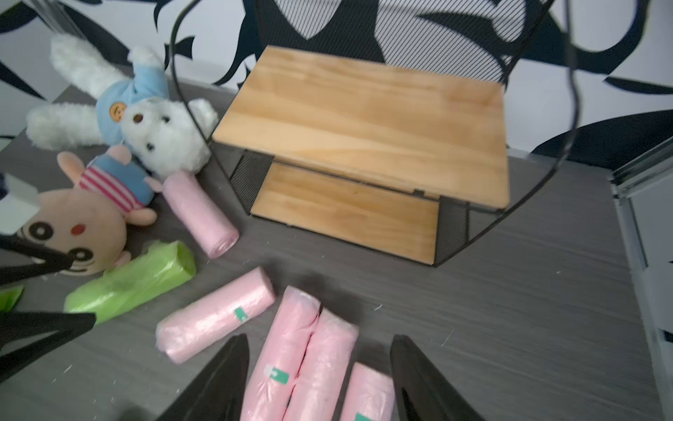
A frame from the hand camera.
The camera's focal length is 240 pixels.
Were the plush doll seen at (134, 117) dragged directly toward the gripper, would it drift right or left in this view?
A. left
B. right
B.
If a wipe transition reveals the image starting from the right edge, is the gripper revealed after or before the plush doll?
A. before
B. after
A.
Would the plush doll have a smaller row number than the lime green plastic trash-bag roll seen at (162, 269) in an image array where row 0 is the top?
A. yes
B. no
A.
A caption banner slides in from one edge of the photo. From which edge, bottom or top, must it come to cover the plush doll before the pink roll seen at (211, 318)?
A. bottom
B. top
B.
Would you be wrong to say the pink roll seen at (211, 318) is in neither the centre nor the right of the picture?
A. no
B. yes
A.
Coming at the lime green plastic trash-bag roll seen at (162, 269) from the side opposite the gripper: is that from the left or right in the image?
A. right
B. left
B.
